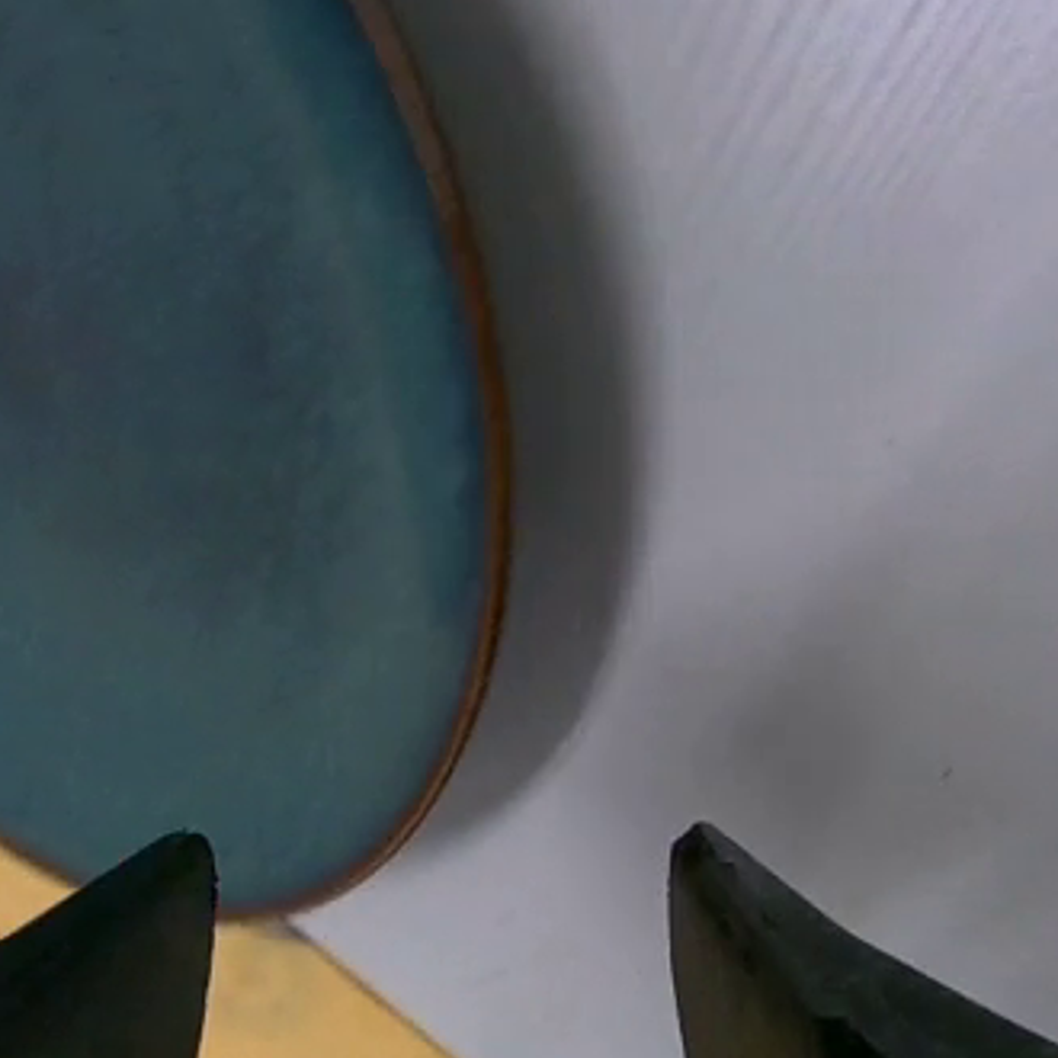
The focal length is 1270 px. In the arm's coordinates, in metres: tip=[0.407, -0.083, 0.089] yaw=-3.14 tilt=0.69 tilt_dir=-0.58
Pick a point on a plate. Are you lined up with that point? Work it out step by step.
Plate: at (33, 242)
Spot straight below the gripper: (678, 651)
Error right in the image ≈ -0.107 m
Error up in the image ≈ 0.054 m
Image right, in the arm's axes = (cos(yaw), sin(yaw)) = (cos(-3.14), sin(-3.14)) = (-1.000, -0.002)
Image up, in the arm's axes = (-sin(yaw), cos(yaw)) = (0.002, -1.000)
Move = error right · image right + error up · image up = -0.107 · (-1.000, -0.002) + 0.054 · (0.002, -1.000) = (0.107, -0.054) m
New position = tip + move = (0.407, -0.083) + (0.107, -0.054) = (0.514, -0.137) m
Distance to move = √(0.107² + (-0.054)²) = 0.120 m
Lined up (within 0.02 m)? 0.120 ≥ 0.02, so no
